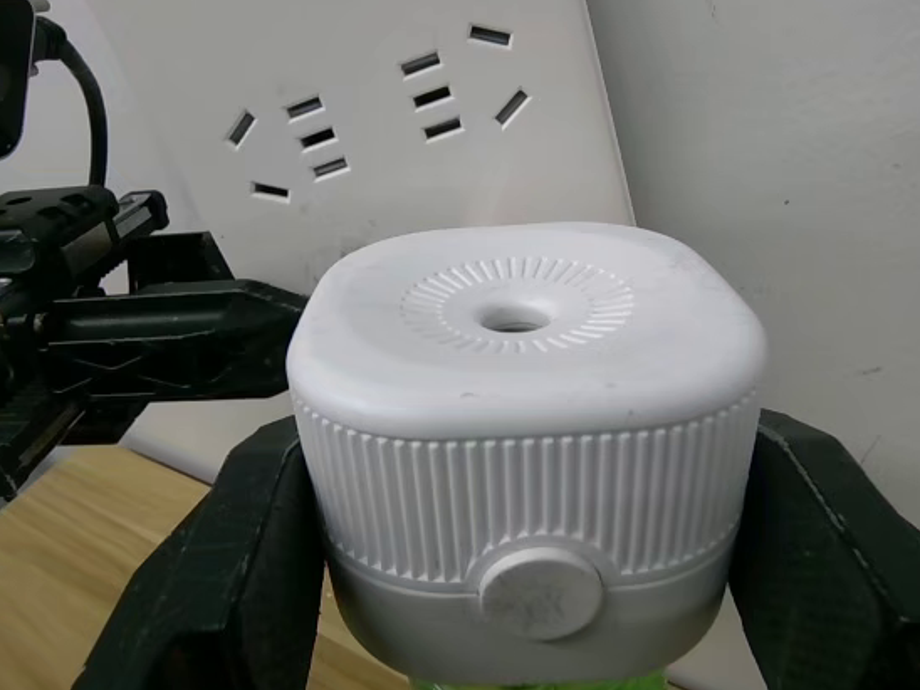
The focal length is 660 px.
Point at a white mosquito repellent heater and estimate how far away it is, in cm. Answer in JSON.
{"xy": [527, 388], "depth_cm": 6.5}
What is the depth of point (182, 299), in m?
0.14
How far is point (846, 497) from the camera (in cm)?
6.9
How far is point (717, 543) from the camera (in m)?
0.07
